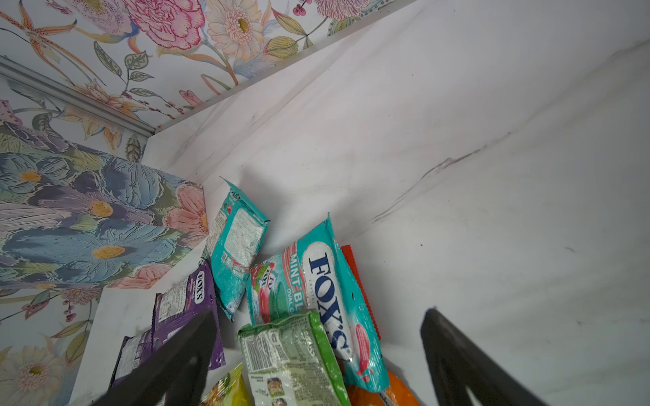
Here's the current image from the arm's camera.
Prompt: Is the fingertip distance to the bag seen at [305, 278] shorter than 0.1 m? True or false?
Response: false

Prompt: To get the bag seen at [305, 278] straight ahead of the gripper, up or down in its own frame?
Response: down

